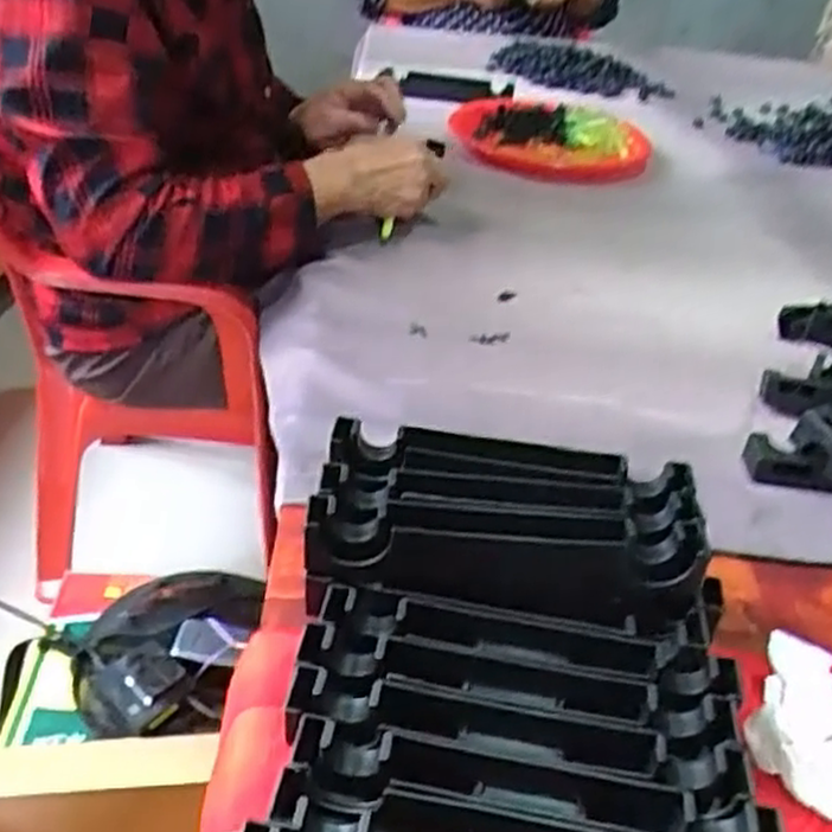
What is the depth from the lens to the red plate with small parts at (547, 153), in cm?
112.5
